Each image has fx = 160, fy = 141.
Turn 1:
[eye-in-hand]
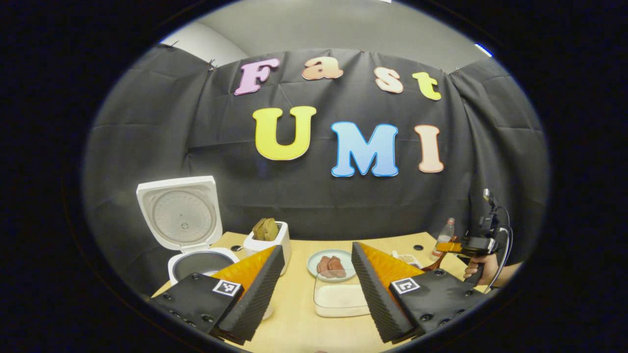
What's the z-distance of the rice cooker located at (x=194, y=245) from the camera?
I'd say 36.6cm.
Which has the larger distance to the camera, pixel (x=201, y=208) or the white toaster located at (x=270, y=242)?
The white toaster located at (x=270, y=242) sits farther back.
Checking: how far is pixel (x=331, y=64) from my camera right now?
The camera is 75.6cm from pixel (x=331, y=64).
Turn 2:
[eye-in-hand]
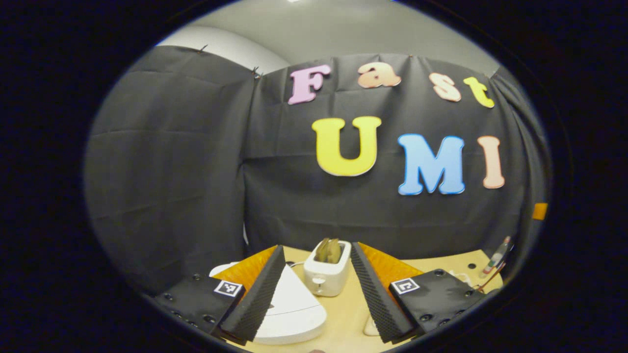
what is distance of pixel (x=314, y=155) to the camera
Roughly 75.9cm from the viewpoint.
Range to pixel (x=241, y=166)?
Roughly 89.0cm from the viewpoint.
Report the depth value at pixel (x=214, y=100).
It's roughly 66.4cm from the lens.
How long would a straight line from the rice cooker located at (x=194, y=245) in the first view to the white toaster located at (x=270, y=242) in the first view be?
Estimated: 28.4cm.
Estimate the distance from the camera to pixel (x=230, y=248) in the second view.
Roughly 73.7cm from the viewpoint.
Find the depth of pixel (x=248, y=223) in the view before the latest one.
90.0cm from the camera.
